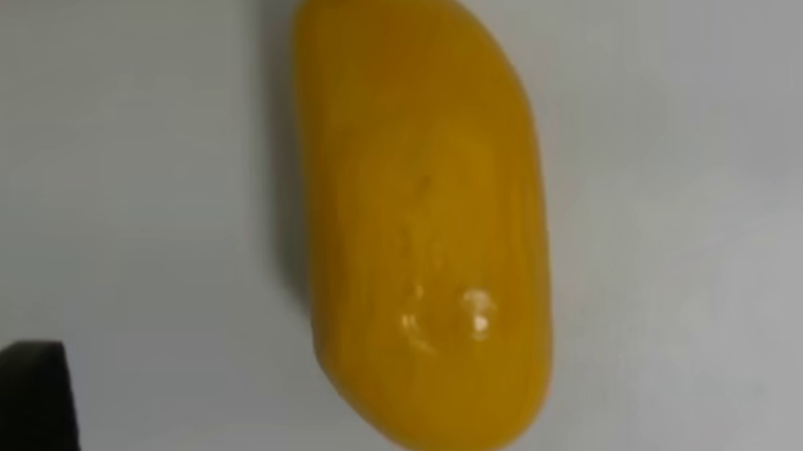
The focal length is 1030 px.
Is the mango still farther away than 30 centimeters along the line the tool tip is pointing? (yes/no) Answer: No
